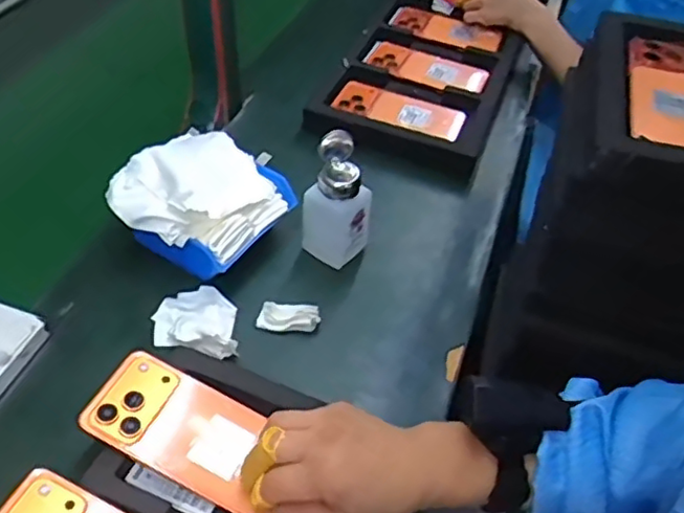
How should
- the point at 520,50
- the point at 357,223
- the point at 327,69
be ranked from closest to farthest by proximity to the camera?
the point at 357,223 < the point at 327,69 < the point at 520,50

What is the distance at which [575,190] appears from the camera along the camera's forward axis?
485 mm

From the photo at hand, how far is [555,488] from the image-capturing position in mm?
440

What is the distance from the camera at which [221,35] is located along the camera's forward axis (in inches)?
29.49

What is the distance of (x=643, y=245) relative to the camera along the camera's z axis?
0.492 metres

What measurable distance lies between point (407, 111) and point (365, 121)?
8.0cm

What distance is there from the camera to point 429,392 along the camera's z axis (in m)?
0.587

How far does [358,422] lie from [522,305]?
0.224m

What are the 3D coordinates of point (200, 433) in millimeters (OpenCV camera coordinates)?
(-109, 137, 507)

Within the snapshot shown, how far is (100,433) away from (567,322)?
401 mm

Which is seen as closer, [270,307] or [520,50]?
[270,307]

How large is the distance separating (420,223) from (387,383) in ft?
0.687

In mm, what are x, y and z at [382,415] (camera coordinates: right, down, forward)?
(36, 140, 580)

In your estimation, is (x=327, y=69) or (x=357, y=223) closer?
(x=357, y=223)

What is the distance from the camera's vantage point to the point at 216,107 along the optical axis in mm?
800

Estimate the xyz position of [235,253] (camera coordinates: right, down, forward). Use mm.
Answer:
(-101, -2, 620)

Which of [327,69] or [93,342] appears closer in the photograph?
[93,342]

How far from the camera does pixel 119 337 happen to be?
0.588m

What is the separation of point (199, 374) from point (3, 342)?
6.79 inches

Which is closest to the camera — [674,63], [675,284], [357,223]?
[675,284]

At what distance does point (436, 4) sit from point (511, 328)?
2.186 feet

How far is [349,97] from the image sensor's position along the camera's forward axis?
85.8 cm

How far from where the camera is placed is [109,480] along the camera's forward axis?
0.477 metres
